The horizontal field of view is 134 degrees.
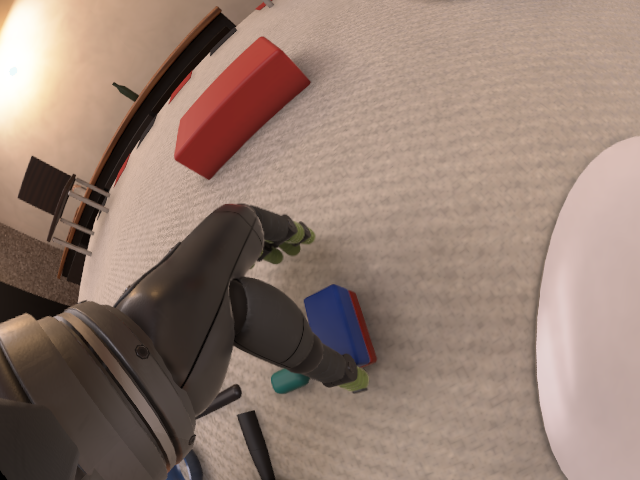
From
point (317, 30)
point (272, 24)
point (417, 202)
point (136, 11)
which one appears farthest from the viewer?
point (136, 11)

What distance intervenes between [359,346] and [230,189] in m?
0.302

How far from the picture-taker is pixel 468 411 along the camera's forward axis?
134 millimetres

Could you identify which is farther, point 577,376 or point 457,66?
point 457,66

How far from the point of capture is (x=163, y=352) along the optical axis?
6.1cm

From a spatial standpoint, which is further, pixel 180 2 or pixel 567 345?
pixel 180 2

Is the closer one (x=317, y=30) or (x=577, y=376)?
(x=577, y=376)

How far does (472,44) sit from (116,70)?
134.79 inches

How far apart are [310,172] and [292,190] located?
28mm

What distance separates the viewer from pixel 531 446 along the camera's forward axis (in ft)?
0.324

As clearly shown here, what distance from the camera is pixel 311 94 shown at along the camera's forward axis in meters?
0.356

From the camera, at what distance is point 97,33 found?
5.186 feet

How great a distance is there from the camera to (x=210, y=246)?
3.87 inches

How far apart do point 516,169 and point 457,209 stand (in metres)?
0.060

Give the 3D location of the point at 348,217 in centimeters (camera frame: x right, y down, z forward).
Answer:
(2.6, -2.0, 24.4)

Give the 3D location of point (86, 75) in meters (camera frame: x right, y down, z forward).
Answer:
(-2.598, -1.830, 1.850)

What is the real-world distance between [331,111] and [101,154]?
3.799m

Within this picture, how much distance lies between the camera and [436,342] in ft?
0.540

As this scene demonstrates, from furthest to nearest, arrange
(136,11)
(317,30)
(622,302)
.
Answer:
(136,11) → (317,30) → (622,302)

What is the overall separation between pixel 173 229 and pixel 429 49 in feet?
1.660

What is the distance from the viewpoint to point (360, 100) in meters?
0.292

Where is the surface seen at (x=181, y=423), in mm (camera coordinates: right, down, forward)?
(-36, 47, 53)

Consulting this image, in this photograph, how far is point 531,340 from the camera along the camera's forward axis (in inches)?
5.03
